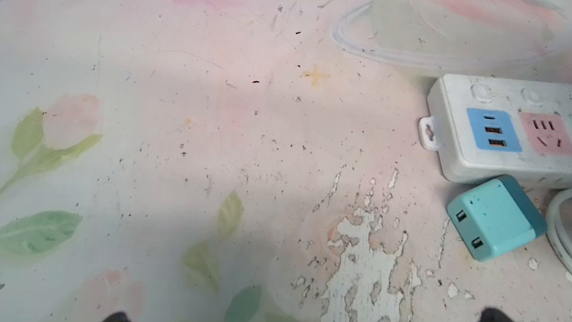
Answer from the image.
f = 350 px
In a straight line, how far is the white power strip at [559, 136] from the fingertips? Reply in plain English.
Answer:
The Euclidean distance from the gripper fingertips to the white power strip at [559, 136] is 26 cm.
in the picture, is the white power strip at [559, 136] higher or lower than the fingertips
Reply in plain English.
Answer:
In the picture, the white power strip at [559, 136] appears higher than the fingertips.
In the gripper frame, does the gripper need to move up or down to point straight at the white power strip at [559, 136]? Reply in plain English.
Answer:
For pointing at the white power strip at [559, 136], the required vertical shift in the tool frame is down.
